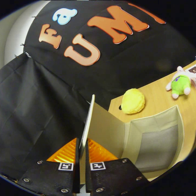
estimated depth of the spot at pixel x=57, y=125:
813 millimetres.
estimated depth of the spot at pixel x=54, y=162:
57 millimetres.
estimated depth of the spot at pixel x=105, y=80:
834 millimetres.
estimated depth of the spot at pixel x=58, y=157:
74 millimetres.
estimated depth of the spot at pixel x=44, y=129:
727 millimetres.
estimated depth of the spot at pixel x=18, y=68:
745 millimetres.
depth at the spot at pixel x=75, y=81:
992 millimetres.
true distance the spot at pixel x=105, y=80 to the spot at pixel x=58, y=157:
814 millimetres.
